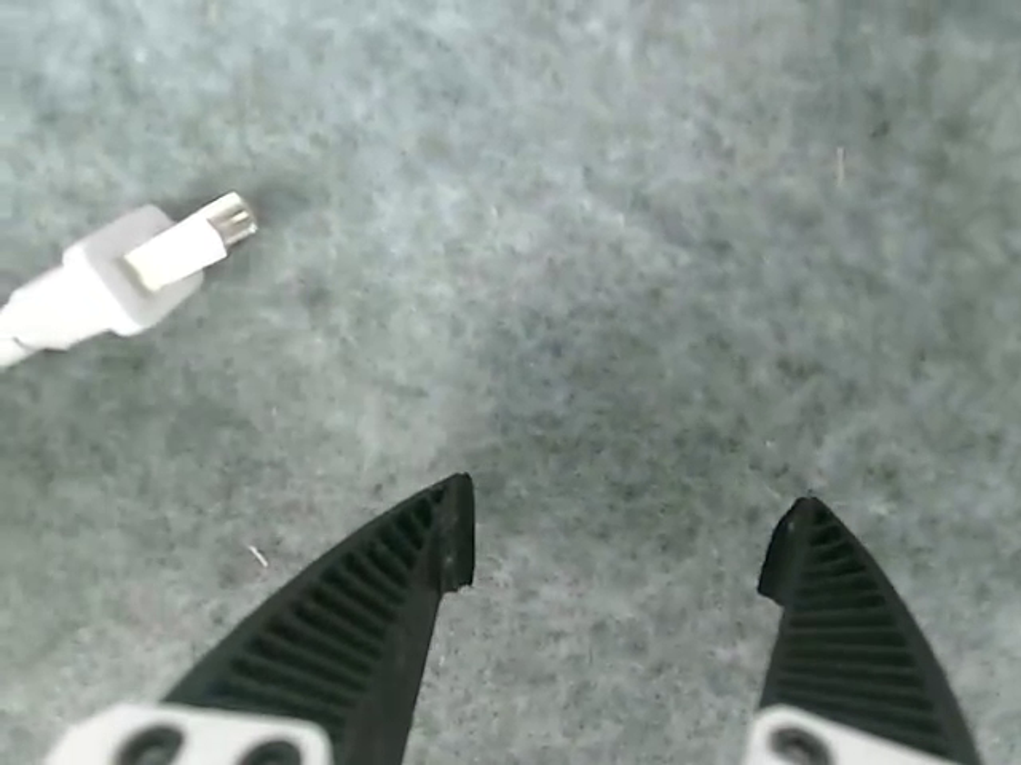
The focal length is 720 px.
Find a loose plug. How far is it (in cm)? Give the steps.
Position in the image: (136, 270)
Opposite edges: (93, 232), (149, 329)
Size in the image = √((149 - 93)² + (329 - 232)²) = 112 px
Real size ≈ 1.6 cm
Depth = focal length · real size / size in the image = 720 · 1.6 / 112 = 10.3 cm
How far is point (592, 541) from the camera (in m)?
0.134
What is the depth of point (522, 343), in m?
0.126
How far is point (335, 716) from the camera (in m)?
0.079
